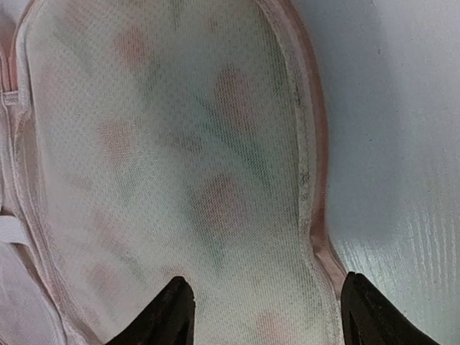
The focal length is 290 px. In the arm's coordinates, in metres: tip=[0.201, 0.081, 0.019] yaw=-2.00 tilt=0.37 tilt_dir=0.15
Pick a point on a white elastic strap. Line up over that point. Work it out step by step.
White elastic strap: pixel (18, 236)
Going straight down, the gripper lands at: (282, 248)
Error right in the image ≈ -0.190 m
Error up in the image ≈ -0.024 m (measured parallel to the ground, though from here the point appears above the landing spot)
Image right, in the arm's axes = (cos(yaw), sin(yaw)) = (cos(-2.00), sin(-2.00)) = (-0.416, -0.909)
Image up, in the arm's axes = (-sin(yaw), cos(yaw)) = (0.909, -0.416)
Move = error right · image right + error up · image up = -0.190 · (-0.416, -0.909) + (-0.024) · (0.909, -0.416) = (0.057, 0.183) m
Target = tip + move = (0.201, 0.081) + (0.057, 0.183) = (0.258, 0.264) m
Distance to move = √(0.057² + 0.183²) = 0.192 m
Lined up already (within 0.02 m)? 0.192 ≥ 0.02, so no
